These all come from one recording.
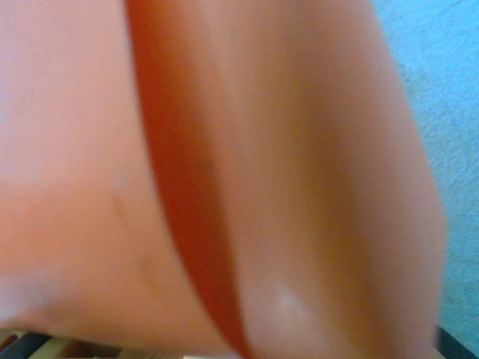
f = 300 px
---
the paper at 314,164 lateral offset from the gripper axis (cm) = 2.1 right
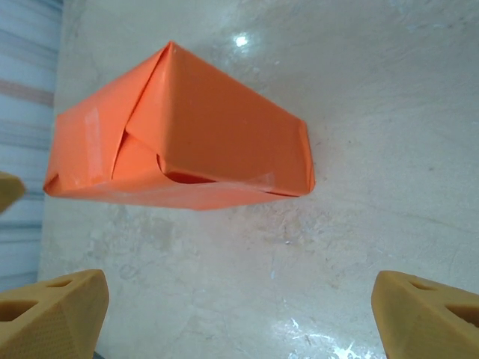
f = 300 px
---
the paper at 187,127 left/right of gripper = left
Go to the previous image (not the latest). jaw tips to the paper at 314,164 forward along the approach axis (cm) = 0.8
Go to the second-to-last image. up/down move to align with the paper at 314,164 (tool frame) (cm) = 3.8 up
